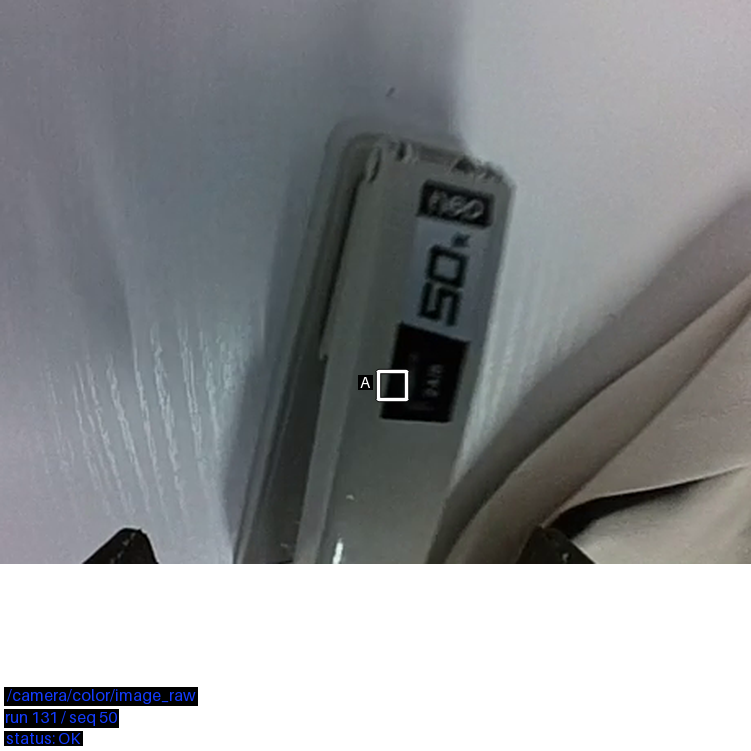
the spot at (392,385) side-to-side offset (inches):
right 0.3
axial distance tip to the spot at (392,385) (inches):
0.5
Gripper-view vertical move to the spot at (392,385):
up
